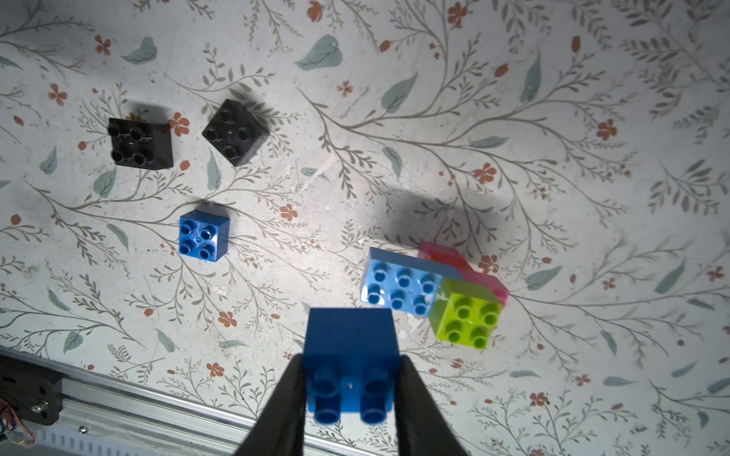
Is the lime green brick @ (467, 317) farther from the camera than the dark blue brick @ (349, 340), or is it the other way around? The lime green brick, it's more distant.
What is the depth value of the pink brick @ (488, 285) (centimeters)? Roughly 17.1 centimeters from the viewpoint.
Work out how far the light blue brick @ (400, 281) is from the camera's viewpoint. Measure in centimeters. Roughly 16.8 centimeters from the viewpoint.
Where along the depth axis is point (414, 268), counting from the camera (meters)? Looks like 0.166 meters.
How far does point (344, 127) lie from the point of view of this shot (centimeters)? It's roughly 19.7 centimeters from the lens.
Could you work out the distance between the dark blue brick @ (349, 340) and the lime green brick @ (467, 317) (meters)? Somewhere around 0.096 meters.
